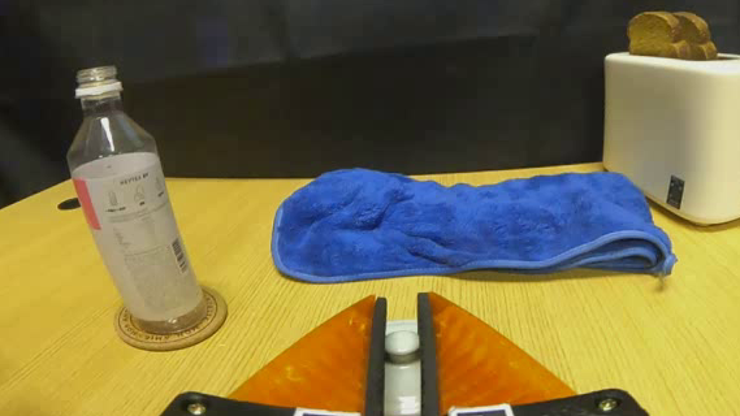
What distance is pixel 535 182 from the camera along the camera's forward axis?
372 millimetres

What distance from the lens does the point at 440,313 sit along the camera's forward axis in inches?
5.24

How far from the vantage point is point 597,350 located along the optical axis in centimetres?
18.6

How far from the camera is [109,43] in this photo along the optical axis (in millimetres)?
500

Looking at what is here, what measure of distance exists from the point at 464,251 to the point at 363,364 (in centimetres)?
19.6

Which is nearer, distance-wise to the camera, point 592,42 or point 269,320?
point 269,320

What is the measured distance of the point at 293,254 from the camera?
32.0 cm

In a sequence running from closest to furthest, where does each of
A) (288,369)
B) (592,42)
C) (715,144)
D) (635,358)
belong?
1. (288,369)
2. (635,358)
3. (715,144)
4. (592,42)

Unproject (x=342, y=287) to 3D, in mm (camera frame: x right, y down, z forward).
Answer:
(-19, 65, 292)

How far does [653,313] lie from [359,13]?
44.7cm

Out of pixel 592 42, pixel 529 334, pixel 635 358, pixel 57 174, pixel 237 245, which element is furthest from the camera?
pixel 57 174

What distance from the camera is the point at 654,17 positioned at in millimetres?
288

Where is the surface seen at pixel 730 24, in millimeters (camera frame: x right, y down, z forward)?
(519, -260, 372)

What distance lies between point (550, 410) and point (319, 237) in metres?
0.266

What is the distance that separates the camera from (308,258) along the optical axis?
0.315 metres

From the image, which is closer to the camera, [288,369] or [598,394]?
[598,394]

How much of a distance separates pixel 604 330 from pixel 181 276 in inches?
9.56

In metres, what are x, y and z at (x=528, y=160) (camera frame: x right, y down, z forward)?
(0.199, -0.062, 0.493)

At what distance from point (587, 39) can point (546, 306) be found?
1.242 ft

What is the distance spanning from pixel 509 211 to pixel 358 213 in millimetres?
122

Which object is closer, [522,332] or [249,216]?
[522,332]

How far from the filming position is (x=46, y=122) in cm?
53.4

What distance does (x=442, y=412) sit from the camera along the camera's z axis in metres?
0.084
